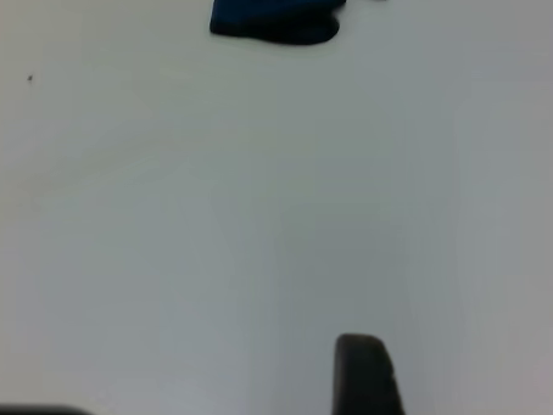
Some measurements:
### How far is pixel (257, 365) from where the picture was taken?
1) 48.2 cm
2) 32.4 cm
1)

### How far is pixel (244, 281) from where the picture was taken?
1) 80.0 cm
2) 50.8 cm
2)

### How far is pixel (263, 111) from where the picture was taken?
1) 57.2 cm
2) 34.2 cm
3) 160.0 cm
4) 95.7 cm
1)

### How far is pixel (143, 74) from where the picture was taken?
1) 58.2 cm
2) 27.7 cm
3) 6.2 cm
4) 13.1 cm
1)

